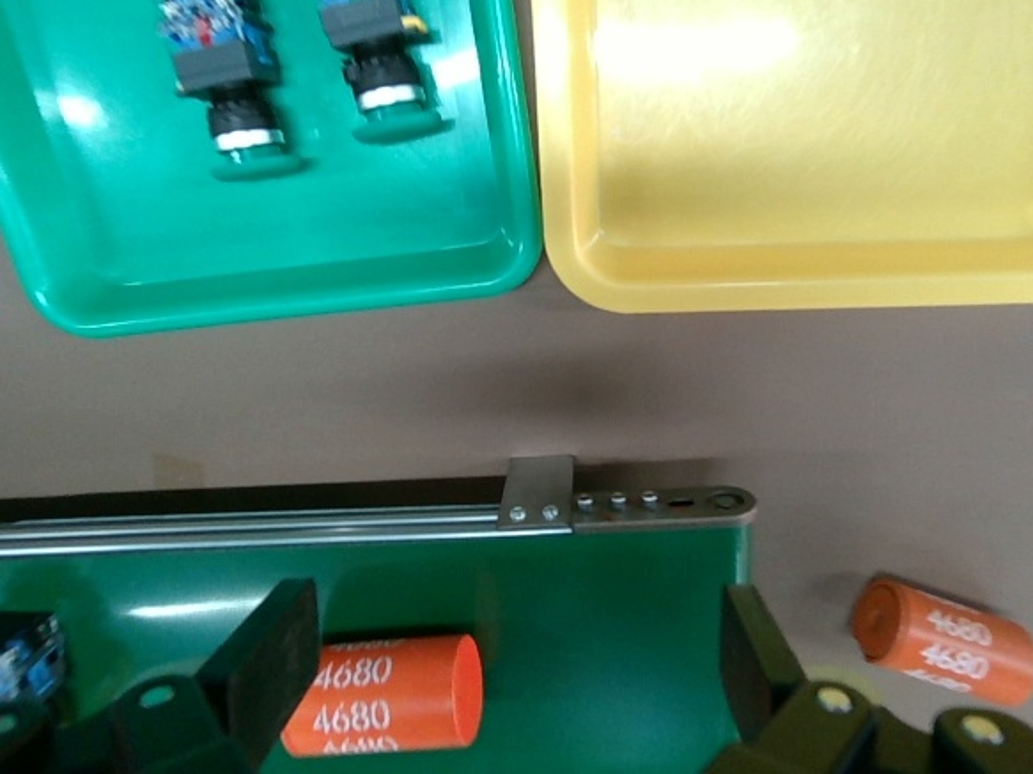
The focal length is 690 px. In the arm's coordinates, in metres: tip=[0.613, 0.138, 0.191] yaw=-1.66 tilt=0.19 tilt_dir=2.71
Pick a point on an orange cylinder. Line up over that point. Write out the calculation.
Orange cylinder: pixel (381, 695)
Where the gripper would land: (569, 359)
Offset right in the image ≈ -0.081 m
Offset up in the image ≈ -0.130 m
Image right, in the arm's axes = (cos(yaw), sin(yaw)) = (cos(-1.66), sin(-1.66)) = (-0.089, -0.996)
Image up, in the arm's axes = (-sin(yaw), cos(yaw)) = (0.996, -0.089)
Move = offset right × image right + offset up × image up = -0.081 × (-0.089, -0.996) + (-0.130) × (0.996, -0.089) = (-0.122, 0.092) m
Goal = tip + move = (0.613, 0.138) + (-0.122, 0.092) = (0.491, 0.230) m
Length of the move = √((-0.122)² + 0.092²) = 0.153 m
Lined up before the move (within 0.02 m)? 0.153 ≥ 0.02, so no
